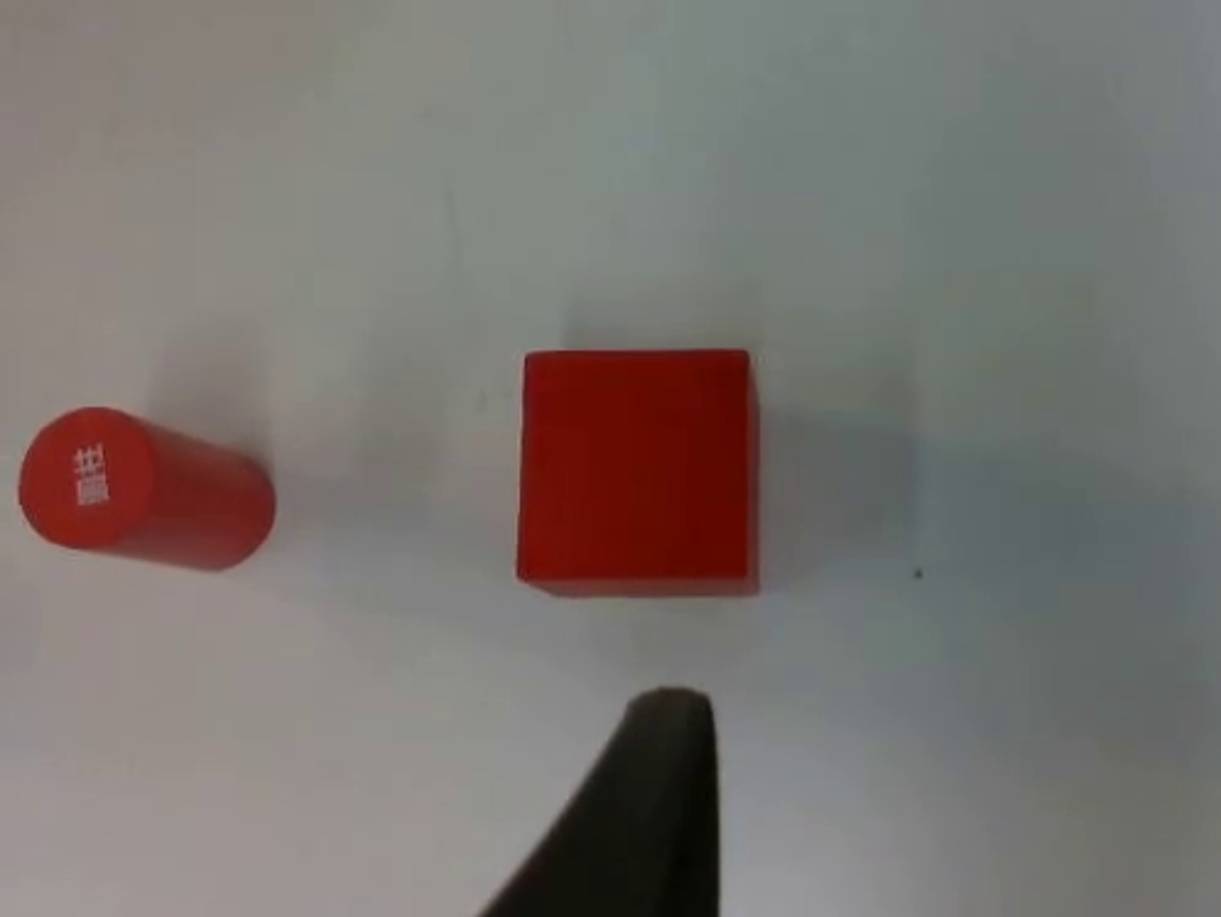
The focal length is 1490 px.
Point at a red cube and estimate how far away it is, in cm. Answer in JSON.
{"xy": [633, 469], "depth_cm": 30.3}
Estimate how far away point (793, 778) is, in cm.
33.7
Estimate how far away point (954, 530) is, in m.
0.349
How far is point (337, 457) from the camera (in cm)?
35.9
